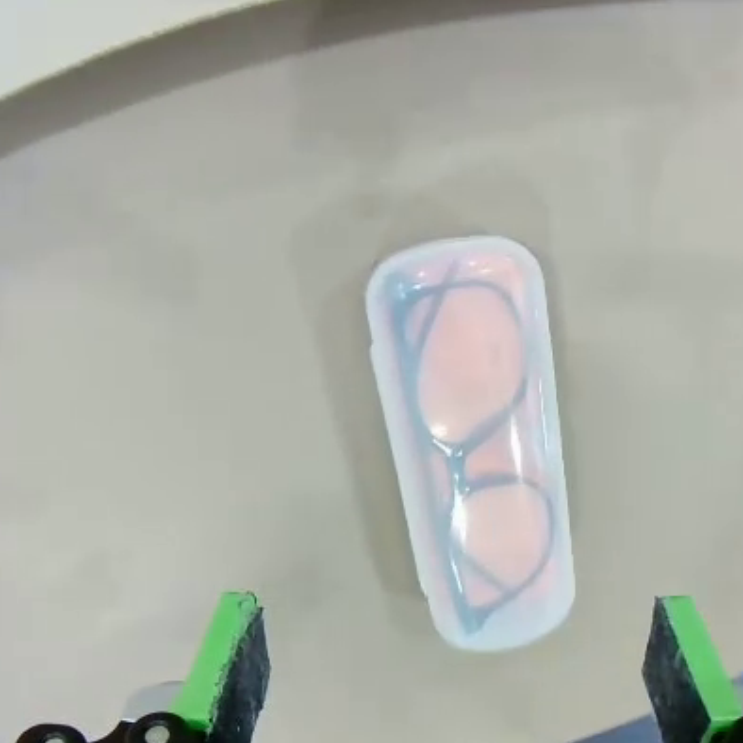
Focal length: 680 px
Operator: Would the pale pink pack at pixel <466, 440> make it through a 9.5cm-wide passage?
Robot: Yes
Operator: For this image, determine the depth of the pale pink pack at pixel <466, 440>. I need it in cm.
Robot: 26.8cm
